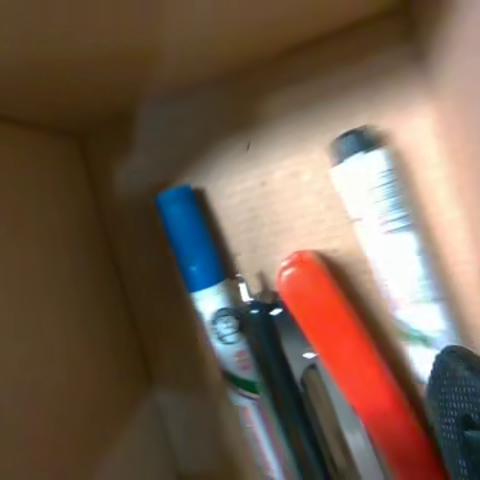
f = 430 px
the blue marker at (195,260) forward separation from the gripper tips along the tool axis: 7.0 centimeters
